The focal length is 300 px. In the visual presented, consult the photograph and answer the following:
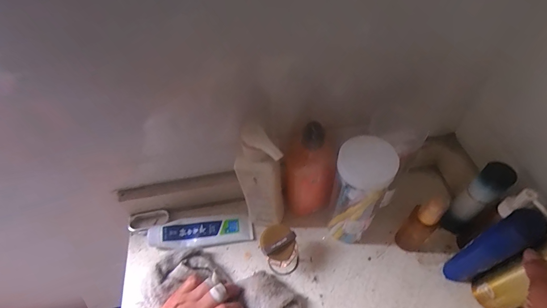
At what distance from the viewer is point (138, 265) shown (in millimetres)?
505

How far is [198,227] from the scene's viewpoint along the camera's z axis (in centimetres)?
51.6

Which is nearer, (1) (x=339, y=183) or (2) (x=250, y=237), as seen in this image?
(1) (x=339, y=183)

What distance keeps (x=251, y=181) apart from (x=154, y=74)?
0.814 ft

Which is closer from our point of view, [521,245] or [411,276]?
[521,245]

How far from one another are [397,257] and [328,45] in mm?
367

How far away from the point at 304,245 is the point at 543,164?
0.350 metres

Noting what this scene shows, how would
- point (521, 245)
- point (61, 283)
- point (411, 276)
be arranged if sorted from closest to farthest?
1. point (521, 245)
2. point (411, 276)
3. point (61, 283)

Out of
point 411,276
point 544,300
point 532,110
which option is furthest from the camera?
point 411,276

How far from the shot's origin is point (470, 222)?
1.490ft

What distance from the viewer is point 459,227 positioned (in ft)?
1.549

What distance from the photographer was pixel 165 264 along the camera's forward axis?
44.5 cm

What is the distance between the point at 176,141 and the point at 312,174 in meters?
0.464

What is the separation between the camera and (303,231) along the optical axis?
1.702ft

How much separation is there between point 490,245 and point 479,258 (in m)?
0.029

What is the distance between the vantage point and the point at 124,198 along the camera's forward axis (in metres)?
0.510

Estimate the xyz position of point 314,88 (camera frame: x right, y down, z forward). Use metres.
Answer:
(0.073, -0.116, 0.539)

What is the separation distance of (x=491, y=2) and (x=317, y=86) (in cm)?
37.5

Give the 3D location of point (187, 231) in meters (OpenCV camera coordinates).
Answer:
(-0.145, 0.130, 0.510)

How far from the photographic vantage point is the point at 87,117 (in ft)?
3.750

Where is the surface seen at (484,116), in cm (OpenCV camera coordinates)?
(32.7, -5.8, 47.0)

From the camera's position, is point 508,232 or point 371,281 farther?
point 371,281

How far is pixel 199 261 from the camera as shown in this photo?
0.469 meters
